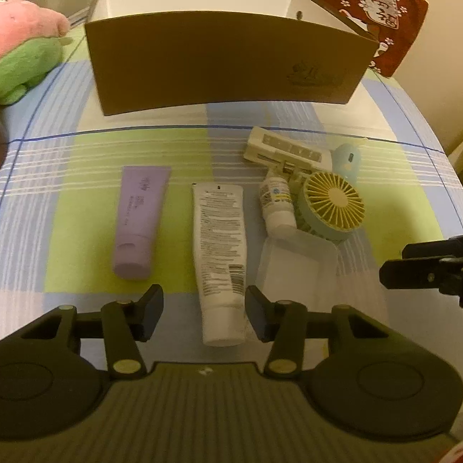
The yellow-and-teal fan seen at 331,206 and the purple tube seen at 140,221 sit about 6.1 inches from each other.
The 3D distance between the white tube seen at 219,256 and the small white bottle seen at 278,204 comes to 2.6 inches.
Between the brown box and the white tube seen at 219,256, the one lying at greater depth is the brown box.
